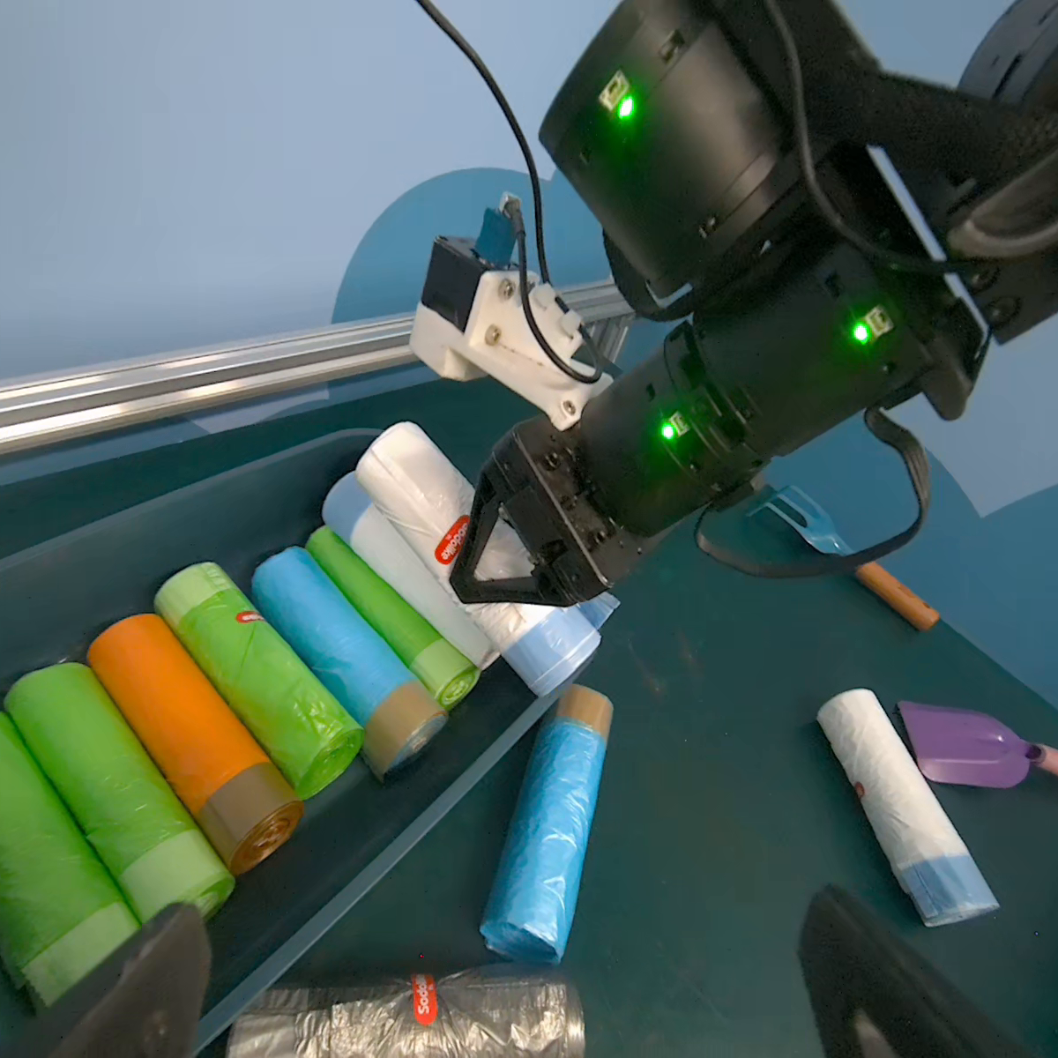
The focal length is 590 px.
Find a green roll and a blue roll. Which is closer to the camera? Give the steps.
Green roll: at (59, 916), depth: about 24.3 cm
Blue roll: at (535, 890), depth: about 30.0 cm
Depths: 24.3 < 30.0
Closer: green roll
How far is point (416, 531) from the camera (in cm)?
28.7
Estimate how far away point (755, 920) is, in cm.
35.9
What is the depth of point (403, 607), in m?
0.378
